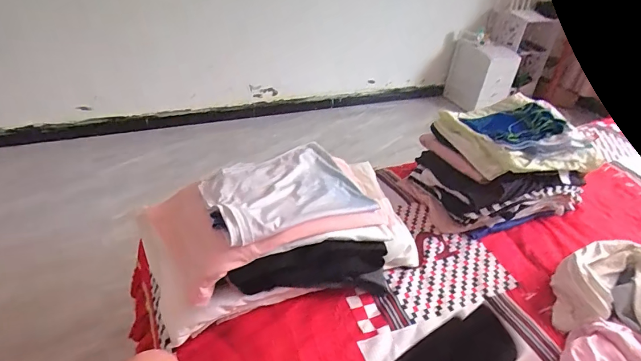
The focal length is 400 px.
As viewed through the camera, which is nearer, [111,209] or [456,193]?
[456,193]

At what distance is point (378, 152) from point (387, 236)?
1.452 m

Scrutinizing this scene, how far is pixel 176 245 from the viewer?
73.3 centimetres

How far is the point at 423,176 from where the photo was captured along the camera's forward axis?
105.1cm

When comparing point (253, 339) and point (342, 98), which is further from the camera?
point (342, 98)

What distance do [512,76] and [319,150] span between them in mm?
2114

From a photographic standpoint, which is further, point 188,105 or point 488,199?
point 188,105

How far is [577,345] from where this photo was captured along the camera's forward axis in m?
0.674

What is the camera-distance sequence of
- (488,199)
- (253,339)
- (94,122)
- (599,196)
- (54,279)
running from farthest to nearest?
(94,122) → (54,279) → (599,196) → (488,199) → (253,339)

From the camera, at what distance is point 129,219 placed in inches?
61.50

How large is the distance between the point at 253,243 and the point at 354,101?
7.298 feet

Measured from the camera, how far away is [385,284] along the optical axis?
0.802 metres

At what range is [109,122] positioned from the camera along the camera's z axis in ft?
7.232

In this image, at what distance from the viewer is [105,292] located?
1308 millimetres

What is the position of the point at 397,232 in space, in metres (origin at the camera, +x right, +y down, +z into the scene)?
(0.160, 0.107, 0.843)

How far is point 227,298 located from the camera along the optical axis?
2.207 feet

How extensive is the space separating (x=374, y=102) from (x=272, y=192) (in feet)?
6.914

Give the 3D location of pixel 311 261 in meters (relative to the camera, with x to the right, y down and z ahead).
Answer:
(-0.016, 0.141, 0.707)

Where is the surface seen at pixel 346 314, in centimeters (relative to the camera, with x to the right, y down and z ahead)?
(4.8, 24.4, 73.9)

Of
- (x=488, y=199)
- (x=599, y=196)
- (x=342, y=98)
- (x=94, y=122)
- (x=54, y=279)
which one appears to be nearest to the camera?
(x=488, y=199)

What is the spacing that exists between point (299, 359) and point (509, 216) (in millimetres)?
595

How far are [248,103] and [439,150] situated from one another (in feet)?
5.511

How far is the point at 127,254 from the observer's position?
4.697ft
